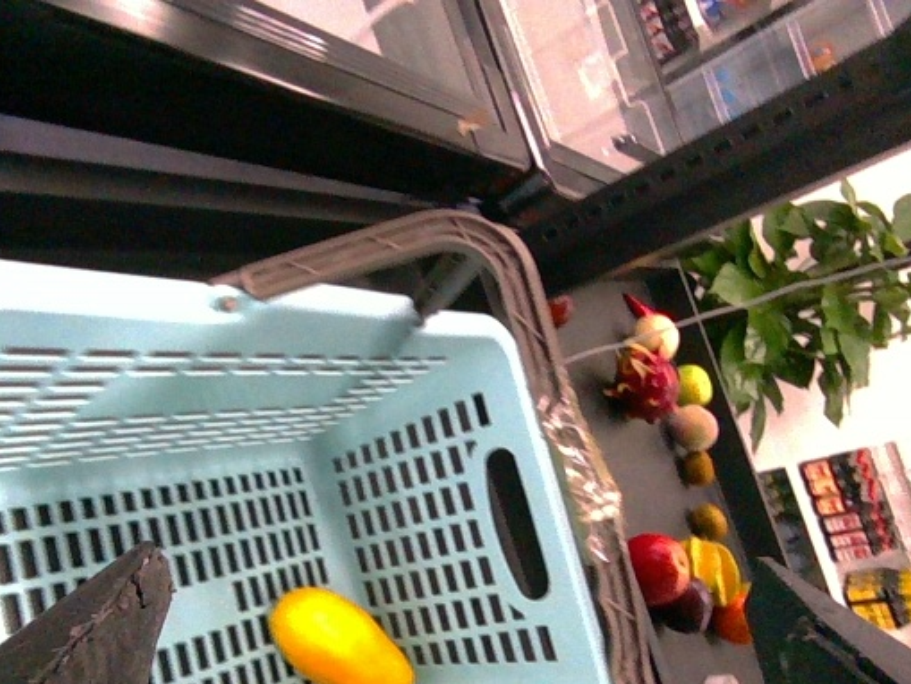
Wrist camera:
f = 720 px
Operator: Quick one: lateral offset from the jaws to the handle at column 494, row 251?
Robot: From here, 3.3 centimeters to the right.
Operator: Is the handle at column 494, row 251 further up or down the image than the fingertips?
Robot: The handle at column 494, row 251 is further up in the image.
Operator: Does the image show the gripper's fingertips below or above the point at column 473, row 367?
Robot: The gripper's fingertips appear below the point at column 473, row 367 in the image.
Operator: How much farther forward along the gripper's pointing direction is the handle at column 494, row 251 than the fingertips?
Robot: Still 19.6 centimeters.
